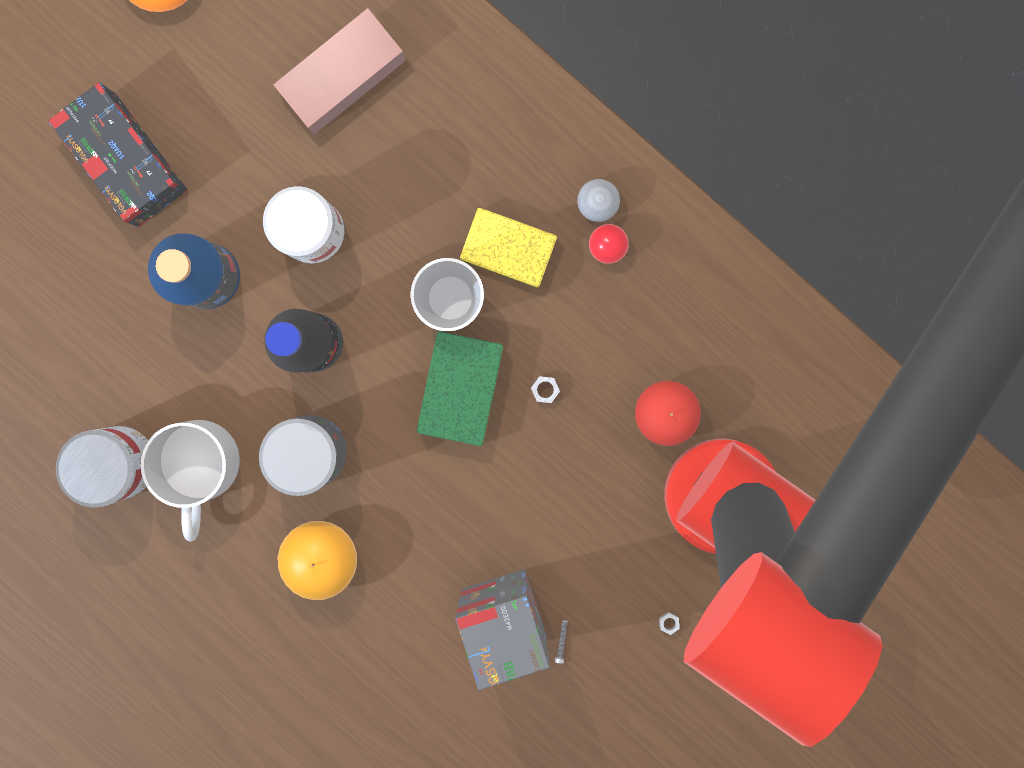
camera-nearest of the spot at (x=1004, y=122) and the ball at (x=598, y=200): ball at (x=598, y=200)
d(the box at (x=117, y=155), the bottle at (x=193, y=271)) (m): 0.17
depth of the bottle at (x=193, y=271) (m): 1.52
